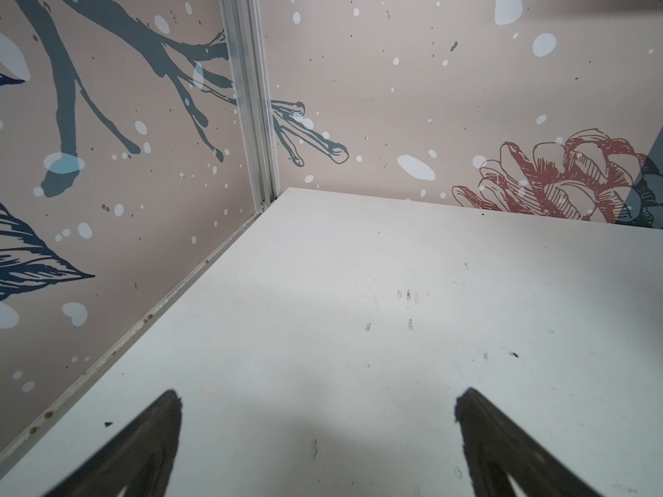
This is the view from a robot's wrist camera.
**In this picture, how far from the camera is the spot at <578, 238>?
1. 0.80 m
2. 0.38 m
3. 0.18 m**
2

**In this picture, how far from the camera is the spot at <136, 188>?
1. 0.30 m
2. 0.19 m**
1

**In this picture, how far from the camera is the spot at <391, 225>?
1. 0.41 m
2. 0.22 m**
1

**In this picture, how far from the camera is the spot at <230, 416>?
1. 0.37 m
2. 0.20 m**
2

**In this picture, how far from the camera is the spot at <210, 310>?
1. 0.28 m
2. 0.57 m**
1

